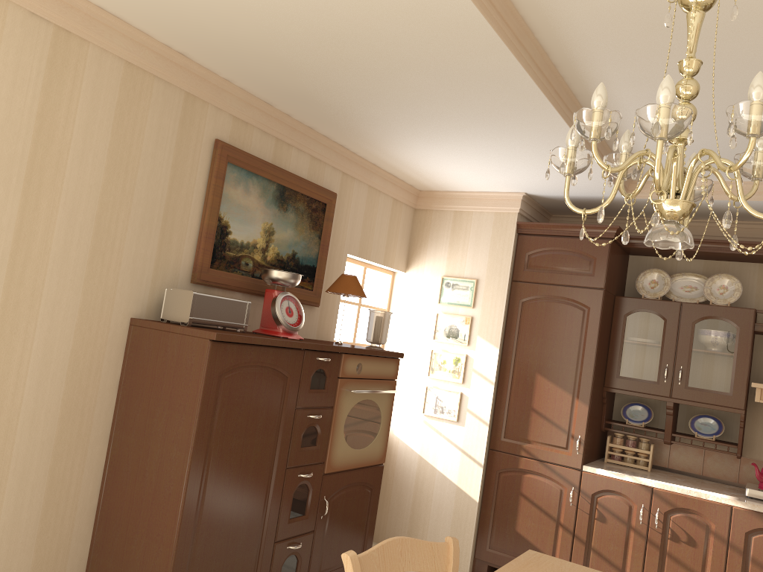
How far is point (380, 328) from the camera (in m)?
3.714
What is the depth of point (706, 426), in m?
4.072
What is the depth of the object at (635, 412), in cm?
432.3
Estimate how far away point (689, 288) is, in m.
4.232
